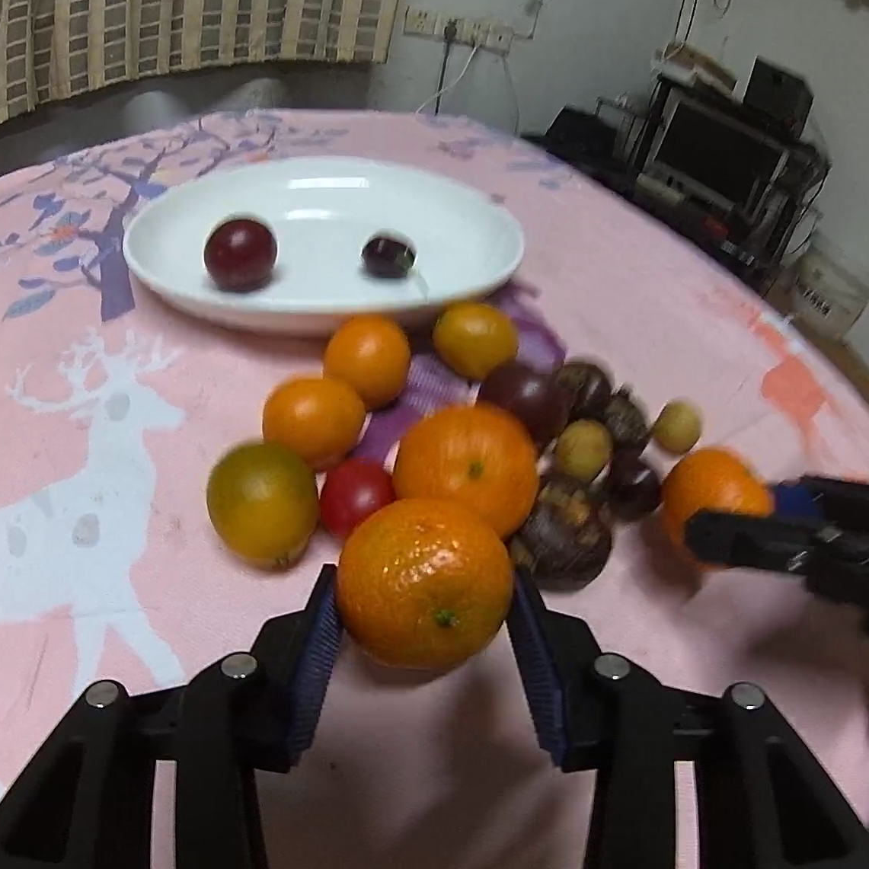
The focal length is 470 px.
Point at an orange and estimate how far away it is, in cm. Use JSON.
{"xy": [425, 583], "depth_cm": 9.9}
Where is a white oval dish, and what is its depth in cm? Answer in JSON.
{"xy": [324, 244], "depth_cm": 28.6}
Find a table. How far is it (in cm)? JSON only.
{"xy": [50, 571], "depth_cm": 12.5}
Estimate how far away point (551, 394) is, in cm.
18.0
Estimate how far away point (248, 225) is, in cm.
21.3
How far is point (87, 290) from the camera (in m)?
0.228
